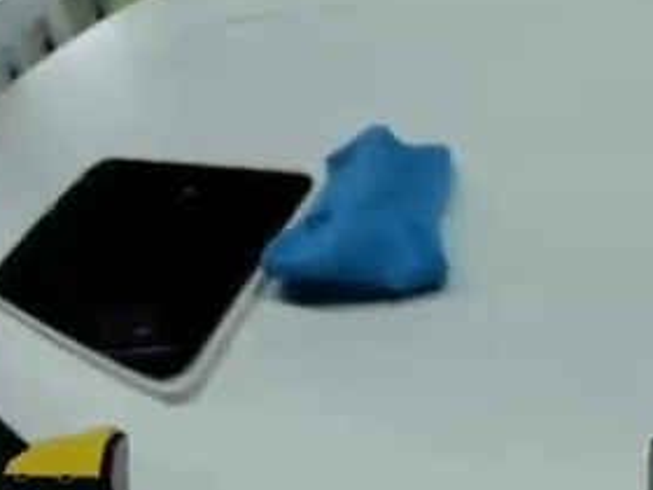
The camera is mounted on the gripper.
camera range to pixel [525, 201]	25.7 centimeters.
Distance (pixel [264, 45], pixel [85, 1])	461.6 centimeters.
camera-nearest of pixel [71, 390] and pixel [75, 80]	Pixel [71, 390].
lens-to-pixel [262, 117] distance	40.1 centimeters.
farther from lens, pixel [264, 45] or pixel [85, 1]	Pixel [85, 1].
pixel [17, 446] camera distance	21.2 centimeters.
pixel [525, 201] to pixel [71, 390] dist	27.0 centimeters.
